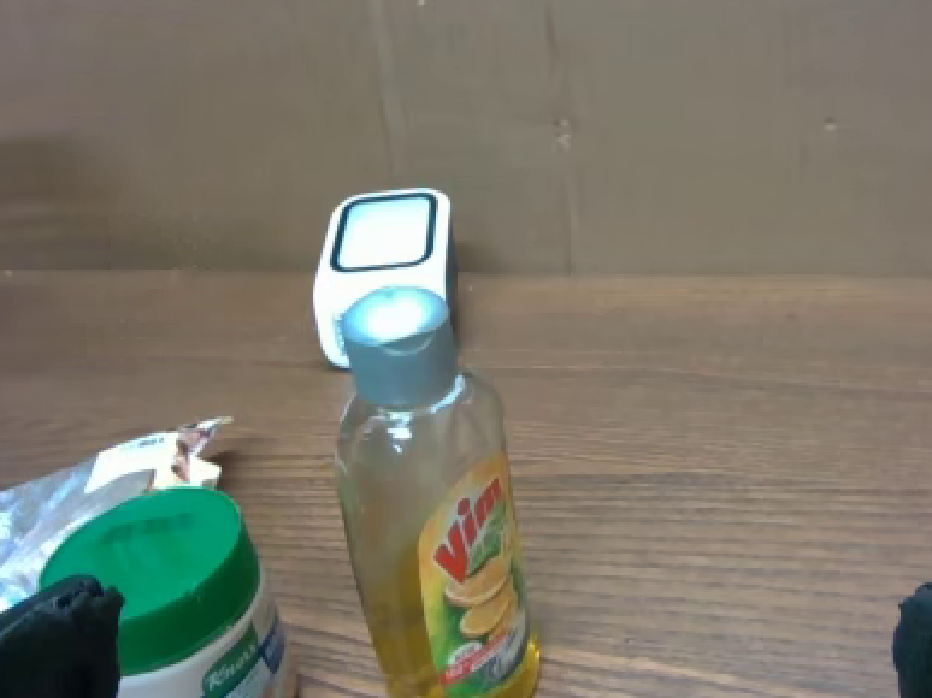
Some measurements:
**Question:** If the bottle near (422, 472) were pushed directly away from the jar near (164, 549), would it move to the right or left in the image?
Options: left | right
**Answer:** right

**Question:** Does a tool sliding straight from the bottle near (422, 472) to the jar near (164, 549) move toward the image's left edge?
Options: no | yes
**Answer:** yes

